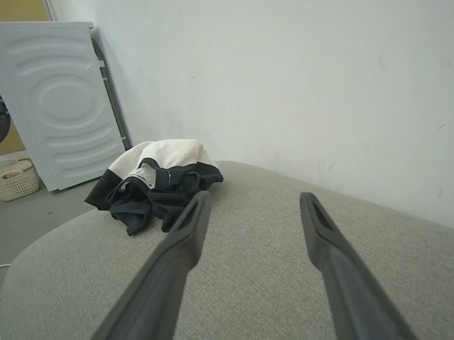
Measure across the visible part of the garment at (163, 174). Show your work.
Real span ≈ 19.6 cm
Edges: (116, 219), (199, 142)
Span in pixels = √((199 − 116)² + (219 − 142)²) = 113 px
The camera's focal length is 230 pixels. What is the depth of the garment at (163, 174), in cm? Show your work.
Distance = focal length × real span ÷ span in pixels = 230 × 19.6 ÷ 113 = 39.9 cm
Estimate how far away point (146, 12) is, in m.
0.910
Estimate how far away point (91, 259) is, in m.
0.329
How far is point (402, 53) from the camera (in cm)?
40.4
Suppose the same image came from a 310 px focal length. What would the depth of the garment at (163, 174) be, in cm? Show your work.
Distance = focal length × real span ÷ span in pixels = 310 × 19.6 ÷ 113 = 53.8 cm
